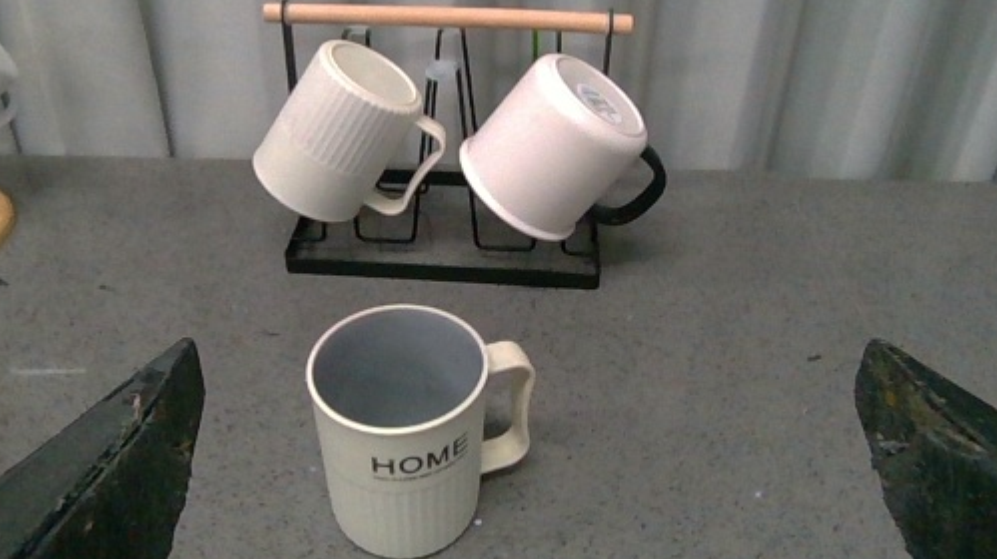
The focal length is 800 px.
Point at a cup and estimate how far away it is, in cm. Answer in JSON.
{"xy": [396, 372], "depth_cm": 42.1}
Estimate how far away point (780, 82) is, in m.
0.70
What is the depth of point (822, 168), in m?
0.72
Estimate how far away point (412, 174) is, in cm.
60.3
